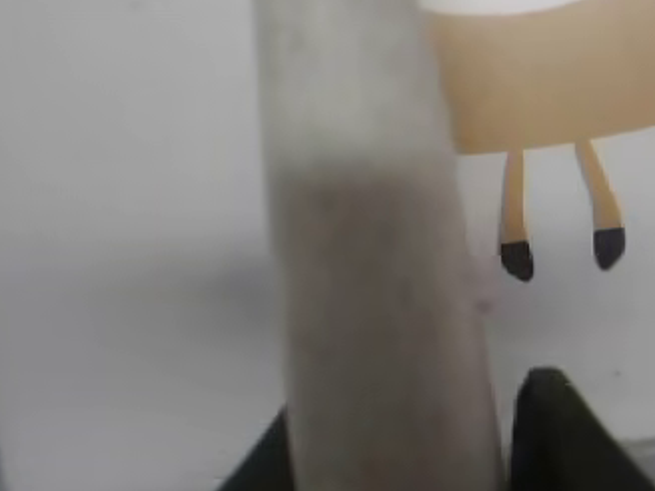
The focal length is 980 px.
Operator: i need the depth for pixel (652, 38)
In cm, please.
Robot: 15.8 cm
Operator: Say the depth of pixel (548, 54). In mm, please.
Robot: 161 mm
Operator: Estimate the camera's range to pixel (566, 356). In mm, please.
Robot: 166 mm
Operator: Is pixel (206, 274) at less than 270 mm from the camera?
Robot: yes
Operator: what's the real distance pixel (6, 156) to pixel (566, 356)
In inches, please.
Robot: 4.1 in
